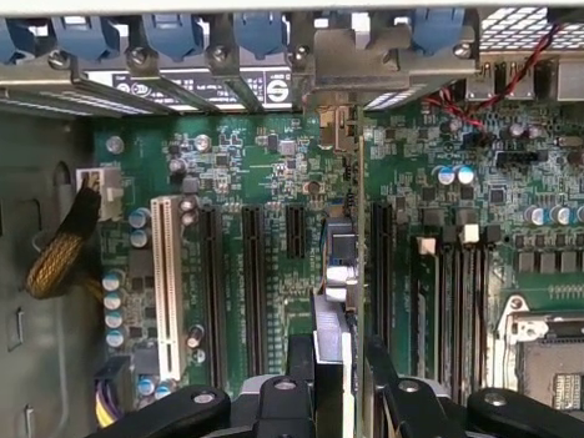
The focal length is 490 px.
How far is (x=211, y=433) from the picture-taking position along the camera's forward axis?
3.88 inches

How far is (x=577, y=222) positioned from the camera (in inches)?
9.33

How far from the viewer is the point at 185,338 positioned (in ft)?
0.789

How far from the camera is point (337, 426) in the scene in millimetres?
129

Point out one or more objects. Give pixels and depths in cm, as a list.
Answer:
- gpu [335, 307]: 15.1 cm
- processor socket [568, 365]: 24.4 cm

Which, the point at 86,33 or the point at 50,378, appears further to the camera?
the point at 50,378

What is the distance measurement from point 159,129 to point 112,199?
39 mm

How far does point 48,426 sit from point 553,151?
0.843 ft

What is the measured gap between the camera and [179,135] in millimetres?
232

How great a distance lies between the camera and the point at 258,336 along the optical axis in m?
0.240

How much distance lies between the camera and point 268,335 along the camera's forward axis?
0.802 feet

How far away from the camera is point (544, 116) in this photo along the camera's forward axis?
23.0cm

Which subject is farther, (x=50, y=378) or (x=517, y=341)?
(x=517, y=341)

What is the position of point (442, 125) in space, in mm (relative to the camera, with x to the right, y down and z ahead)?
(71, -44, 229)

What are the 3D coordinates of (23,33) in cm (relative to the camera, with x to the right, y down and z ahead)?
(-6.3, -4.4, 11.3)

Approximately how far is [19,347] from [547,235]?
23.6 centimetres

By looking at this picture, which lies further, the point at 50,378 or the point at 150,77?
the point at 50,378

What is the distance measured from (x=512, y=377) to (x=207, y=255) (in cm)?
16.2
